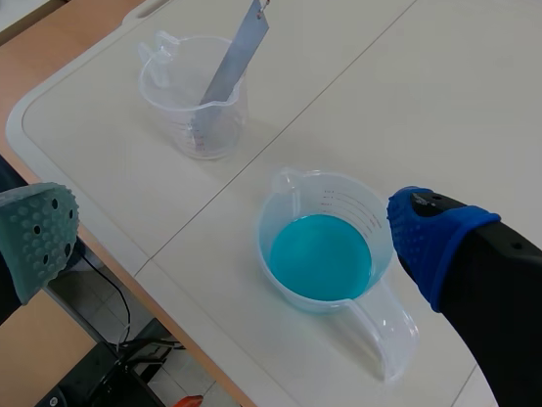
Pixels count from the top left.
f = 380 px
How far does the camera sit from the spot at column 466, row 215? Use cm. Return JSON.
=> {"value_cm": 8.7}
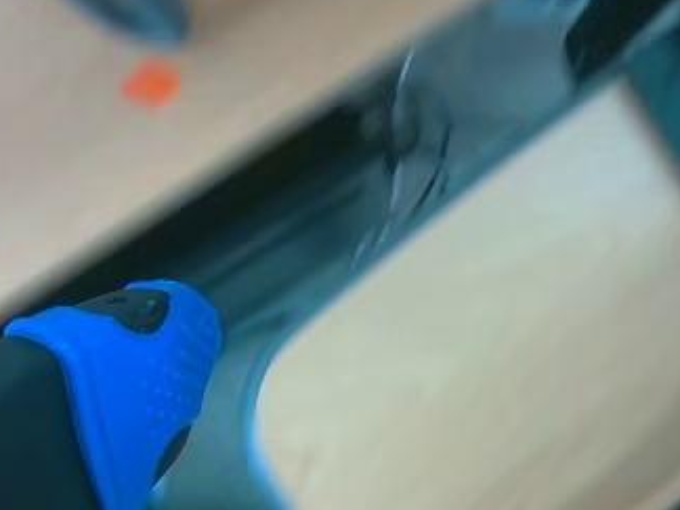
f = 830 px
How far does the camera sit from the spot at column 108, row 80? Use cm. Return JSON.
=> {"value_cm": 41.9}
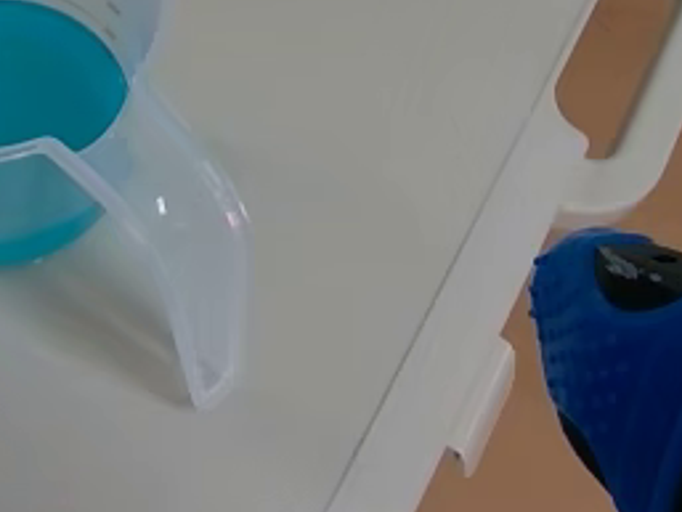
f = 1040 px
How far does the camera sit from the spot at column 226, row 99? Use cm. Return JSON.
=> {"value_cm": 34.0}
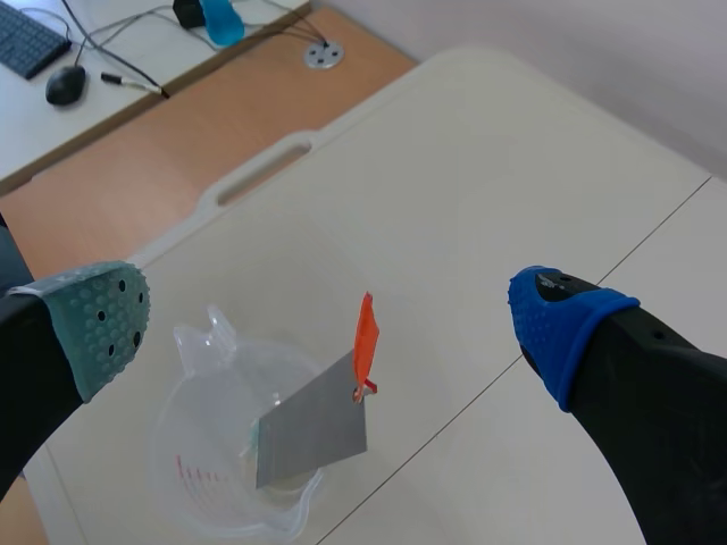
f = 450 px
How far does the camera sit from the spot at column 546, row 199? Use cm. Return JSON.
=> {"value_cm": 37.0}
